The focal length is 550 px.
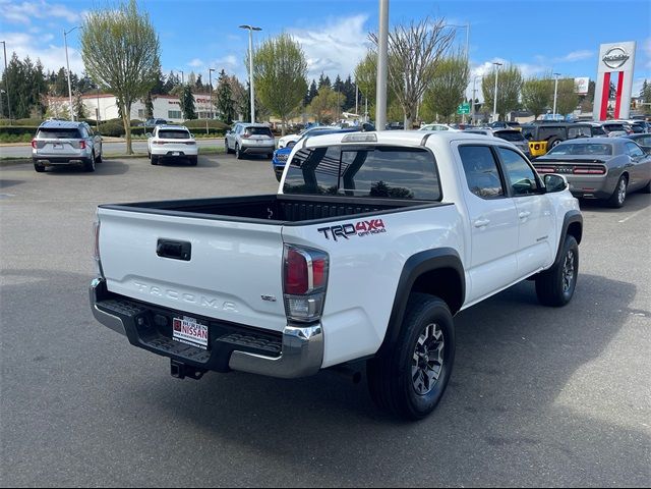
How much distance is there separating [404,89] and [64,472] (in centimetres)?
2347

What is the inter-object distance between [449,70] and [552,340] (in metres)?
37.3

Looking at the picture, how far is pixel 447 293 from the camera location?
4238 mm

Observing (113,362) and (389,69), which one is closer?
(113,362)

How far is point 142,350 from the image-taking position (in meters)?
4.83

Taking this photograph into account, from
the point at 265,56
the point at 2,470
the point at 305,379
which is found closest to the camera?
the point at 2,470

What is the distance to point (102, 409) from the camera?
150 inches

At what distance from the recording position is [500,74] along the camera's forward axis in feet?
193

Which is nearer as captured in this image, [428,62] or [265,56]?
[428,62]

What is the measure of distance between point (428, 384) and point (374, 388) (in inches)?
19.2

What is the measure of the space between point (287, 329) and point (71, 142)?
19252mm

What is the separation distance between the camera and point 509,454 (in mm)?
3260

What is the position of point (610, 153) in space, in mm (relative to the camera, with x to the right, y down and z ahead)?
(7113, -2269, 13742)

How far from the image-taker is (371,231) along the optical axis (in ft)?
10.7

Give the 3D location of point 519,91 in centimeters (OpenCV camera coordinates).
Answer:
(2108, -1665, 5997)

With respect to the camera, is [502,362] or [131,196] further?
[131,196]

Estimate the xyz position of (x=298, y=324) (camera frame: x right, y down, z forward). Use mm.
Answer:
(-144, 426, 2943)

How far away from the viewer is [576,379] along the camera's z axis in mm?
4297

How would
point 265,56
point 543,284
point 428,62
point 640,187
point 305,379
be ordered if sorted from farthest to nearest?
point 265,56 > point 428,62 > point 640,187 > point 543,284 > point 305,379

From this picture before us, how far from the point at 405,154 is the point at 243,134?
23.5 metres

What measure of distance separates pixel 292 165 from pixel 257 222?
224 cm

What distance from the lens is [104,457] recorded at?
3221 millimetres

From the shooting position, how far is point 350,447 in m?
3.36
